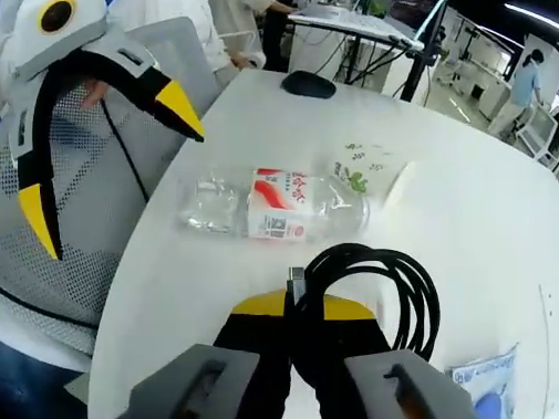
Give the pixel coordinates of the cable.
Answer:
[407,290]

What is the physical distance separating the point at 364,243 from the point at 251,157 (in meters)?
0.162

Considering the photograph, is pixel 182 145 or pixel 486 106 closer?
pixel 182 145

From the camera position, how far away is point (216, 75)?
613 mm

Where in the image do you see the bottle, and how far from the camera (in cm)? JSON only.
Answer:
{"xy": [275, 207], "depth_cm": 17.3}

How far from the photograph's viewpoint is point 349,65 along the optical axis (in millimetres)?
1351

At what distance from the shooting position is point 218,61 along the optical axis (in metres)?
0.639

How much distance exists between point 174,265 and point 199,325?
0.057 meters

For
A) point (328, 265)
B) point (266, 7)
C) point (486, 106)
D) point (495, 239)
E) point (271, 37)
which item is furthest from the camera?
point (486, 106)

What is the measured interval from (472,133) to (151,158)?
26.41 inches

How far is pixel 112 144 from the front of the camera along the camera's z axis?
0.202 metres

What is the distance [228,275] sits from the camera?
0.190 metres

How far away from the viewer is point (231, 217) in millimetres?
208

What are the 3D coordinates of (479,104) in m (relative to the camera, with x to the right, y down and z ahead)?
(3.517, -1.776, 2.657)

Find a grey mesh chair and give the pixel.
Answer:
(75,218)

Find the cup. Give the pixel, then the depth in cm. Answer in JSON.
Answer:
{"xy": [369, 171], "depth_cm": 20.5}

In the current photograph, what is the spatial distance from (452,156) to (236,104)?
15.46 inches

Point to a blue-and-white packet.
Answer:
(485, 389)

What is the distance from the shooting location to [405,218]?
0.241 m

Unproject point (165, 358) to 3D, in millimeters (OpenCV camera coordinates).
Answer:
(-91, 119, 140)

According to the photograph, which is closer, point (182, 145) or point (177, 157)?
point (177, 157)

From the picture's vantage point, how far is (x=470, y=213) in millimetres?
255
